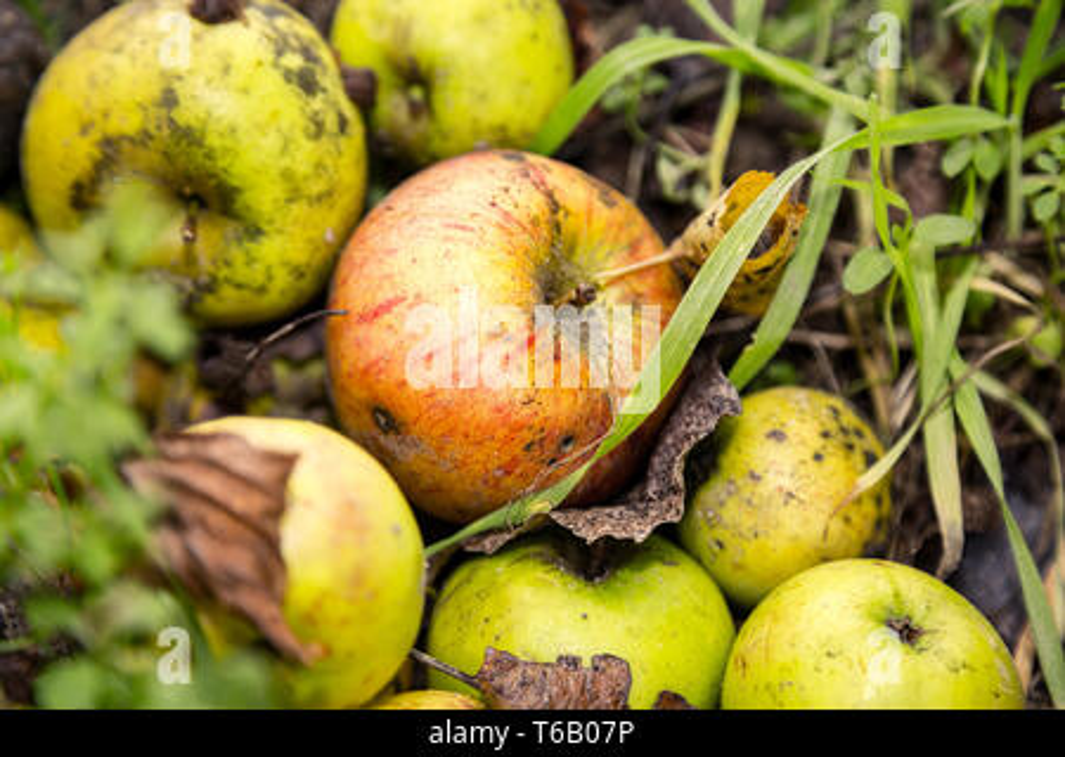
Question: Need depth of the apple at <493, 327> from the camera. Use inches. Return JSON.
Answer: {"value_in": 11.0}

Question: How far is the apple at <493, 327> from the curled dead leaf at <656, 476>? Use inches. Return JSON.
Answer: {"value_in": 1.9}

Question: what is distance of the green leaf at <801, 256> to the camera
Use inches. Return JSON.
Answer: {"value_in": 11.9}

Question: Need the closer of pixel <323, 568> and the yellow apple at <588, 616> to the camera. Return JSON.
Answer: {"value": "pixel <323, 568>"}

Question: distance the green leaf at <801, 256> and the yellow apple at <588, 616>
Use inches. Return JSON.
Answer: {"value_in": 3.5}

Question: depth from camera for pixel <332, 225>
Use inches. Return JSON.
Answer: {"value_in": 12.5}

